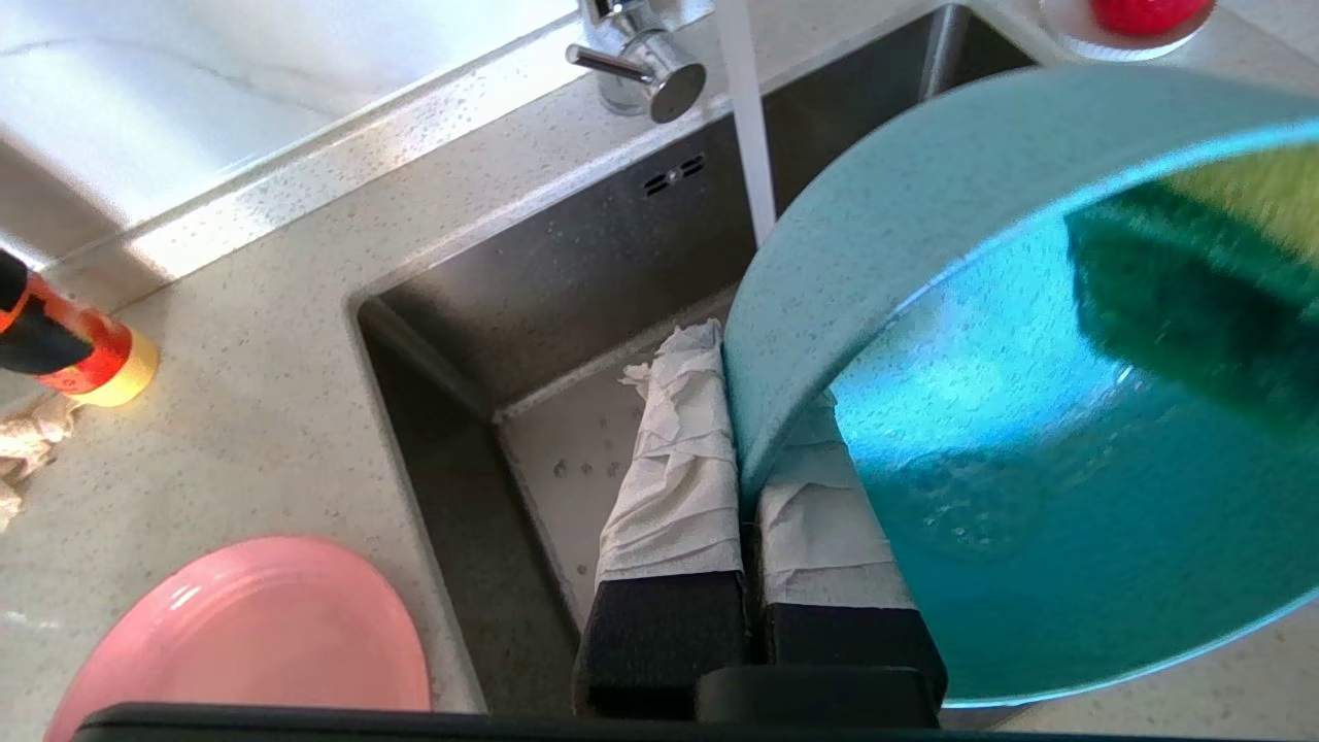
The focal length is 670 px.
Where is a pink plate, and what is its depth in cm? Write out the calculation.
Pixel: (272, 627)
Endpoints: (98, 645), (409, 618)
Size in pixels = √((409 - 98)² + (645 - 618)²) = 312 px
Physical size ≈ 16.5 cm
Distance = focal length × physical size / size in pixels = 670 × 16.5 / 312 = 35.4 cm
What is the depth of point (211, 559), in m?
0.36
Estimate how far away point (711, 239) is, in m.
0.60
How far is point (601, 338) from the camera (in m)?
0.64
